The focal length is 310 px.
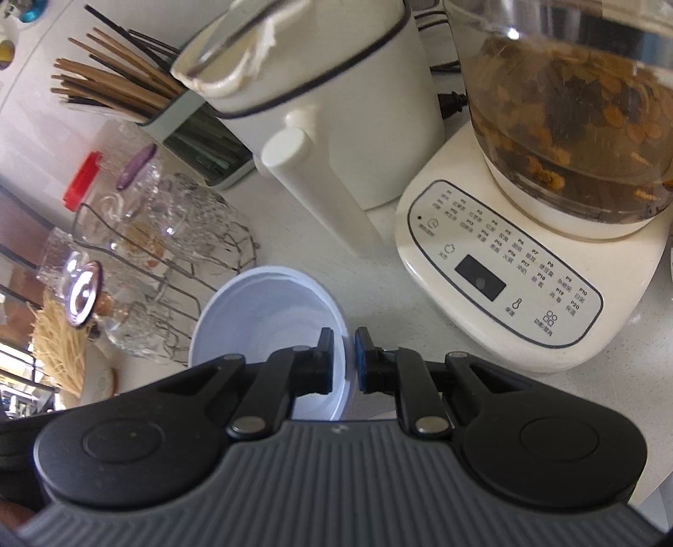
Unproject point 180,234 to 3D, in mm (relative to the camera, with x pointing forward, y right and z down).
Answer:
(233, -132, -19)

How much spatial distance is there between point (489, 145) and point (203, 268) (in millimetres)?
300

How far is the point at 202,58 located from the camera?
0.145 meters

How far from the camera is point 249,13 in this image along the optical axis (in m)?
0.125

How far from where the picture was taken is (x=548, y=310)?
0.460 feet

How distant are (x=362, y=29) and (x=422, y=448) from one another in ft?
0.596

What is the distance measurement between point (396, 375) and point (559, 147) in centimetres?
12.0

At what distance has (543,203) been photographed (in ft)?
0.464

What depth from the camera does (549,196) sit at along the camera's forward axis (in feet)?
0.442

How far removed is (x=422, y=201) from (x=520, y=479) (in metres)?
0.186

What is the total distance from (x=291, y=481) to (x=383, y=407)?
161 mm

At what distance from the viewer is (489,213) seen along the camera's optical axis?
0.588ft

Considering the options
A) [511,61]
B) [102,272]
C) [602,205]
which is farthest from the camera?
[102,272]

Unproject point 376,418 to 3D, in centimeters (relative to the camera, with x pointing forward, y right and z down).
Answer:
(18.3, 2.3, 10.4)

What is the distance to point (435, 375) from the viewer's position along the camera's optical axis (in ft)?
0.280

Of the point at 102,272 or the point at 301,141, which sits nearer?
the point at 301,141

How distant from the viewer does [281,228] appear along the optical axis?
11.92 inches

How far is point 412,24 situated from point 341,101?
0.081 meters

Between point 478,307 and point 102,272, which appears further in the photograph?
point 102,272

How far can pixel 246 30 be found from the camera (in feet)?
0.390

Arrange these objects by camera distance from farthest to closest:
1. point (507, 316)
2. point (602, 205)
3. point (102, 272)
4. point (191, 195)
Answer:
point (191, 195), point (102, 272), point (507, 316), point (602, 205)

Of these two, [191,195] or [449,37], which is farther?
[449,37]

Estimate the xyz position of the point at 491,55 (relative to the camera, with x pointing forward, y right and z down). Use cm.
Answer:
(10.2, 6.5, -8.7)
